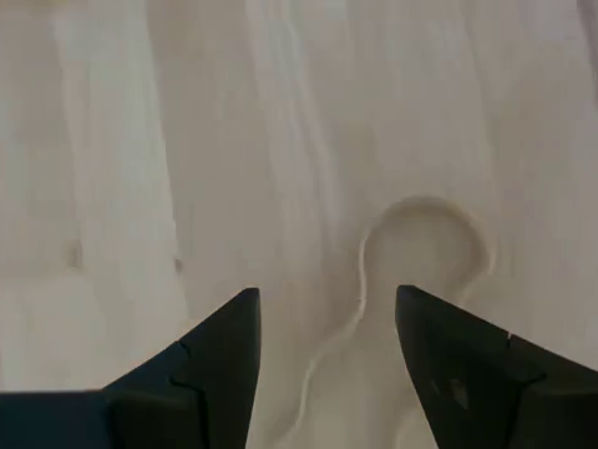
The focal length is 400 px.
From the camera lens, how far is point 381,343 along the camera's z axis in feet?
0.557

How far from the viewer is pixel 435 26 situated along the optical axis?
18.0cm

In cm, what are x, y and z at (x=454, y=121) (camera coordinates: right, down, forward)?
(6.7, -4.4, 17.6)

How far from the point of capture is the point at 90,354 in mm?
180

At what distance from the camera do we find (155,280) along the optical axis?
180 millimetres

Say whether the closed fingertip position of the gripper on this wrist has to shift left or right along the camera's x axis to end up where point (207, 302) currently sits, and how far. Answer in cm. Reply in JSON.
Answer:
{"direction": "left", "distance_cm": 4.8}

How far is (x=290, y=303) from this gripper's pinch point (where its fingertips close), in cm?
6.7

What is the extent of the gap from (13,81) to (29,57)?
14 millimetres

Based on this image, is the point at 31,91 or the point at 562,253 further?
the point at 31,91

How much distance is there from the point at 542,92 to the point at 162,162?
170 millimetres

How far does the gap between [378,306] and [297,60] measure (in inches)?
4.53

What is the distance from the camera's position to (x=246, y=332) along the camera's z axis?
0.082 meters

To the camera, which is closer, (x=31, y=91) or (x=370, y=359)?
(x=370, y=359)

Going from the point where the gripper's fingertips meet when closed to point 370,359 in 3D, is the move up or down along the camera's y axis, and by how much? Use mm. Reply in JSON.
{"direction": "down", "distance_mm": 37}

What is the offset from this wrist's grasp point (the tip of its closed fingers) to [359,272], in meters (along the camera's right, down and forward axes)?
(0.018, 0.000, 0.064)

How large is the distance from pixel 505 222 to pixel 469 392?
117mm

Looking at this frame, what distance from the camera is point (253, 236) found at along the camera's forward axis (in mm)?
178

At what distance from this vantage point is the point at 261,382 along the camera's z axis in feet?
0.565

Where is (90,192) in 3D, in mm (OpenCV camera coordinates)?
(-98, -15, 187)

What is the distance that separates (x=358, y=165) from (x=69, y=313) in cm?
14.8

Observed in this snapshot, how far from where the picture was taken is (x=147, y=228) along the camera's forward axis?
0.183m

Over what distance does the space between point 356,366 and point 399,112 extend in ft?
0.362

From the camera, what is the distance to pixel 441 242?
17.1cm

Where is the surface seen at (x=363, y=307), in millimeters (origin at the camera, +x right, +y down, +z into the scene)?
(27, 35, 172)
